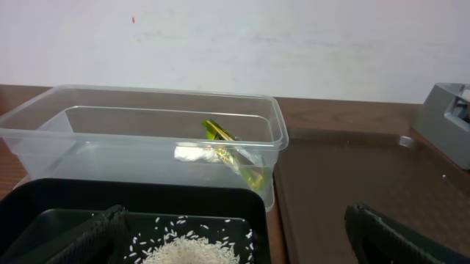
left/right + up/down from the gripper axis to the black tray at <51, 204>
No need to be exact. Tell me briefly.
Move 22 cm to the left and 13 cm down.
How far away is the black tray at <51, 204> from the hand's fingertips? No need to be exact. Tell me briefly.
29 cm, roughly.
